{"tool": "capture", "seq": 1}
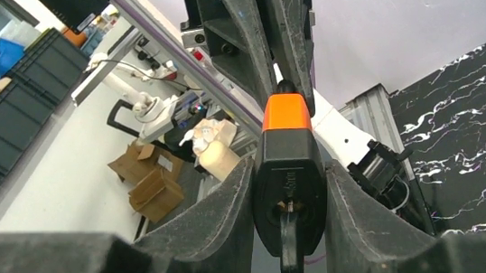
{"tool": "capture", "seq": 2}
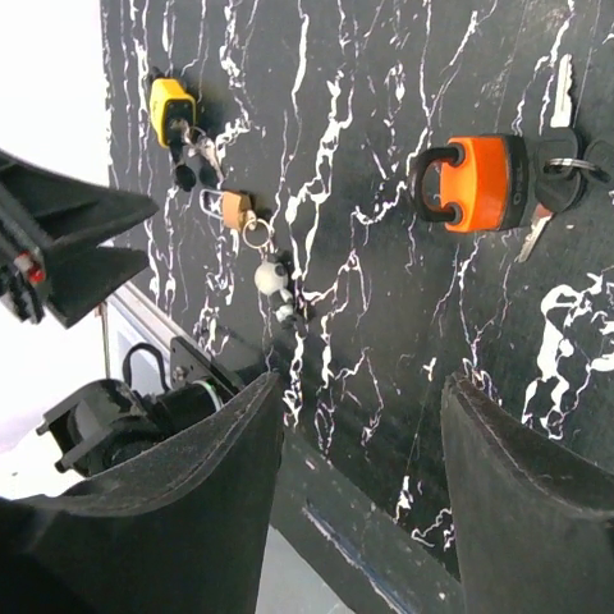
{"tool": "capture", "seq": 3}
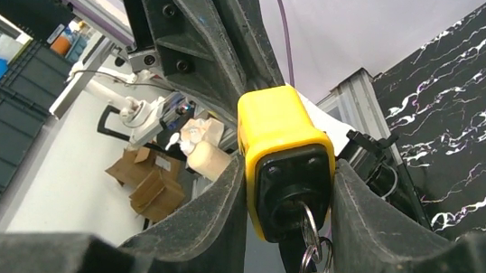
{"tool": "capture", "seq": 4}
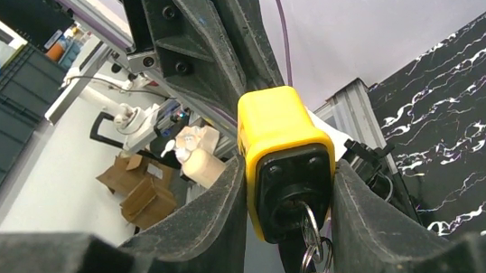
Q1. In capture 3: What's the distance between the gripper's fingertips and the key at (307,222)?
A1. Estimated at 1.3 inches.

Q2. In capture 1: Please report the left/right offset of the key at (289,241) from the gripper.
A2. Something like 0.2 inches right.

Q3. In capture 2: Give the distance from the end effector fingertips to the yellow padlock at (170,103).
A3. It measures 15.6 inches.

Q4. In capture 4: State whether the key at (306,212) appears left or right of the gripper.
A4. That's right.

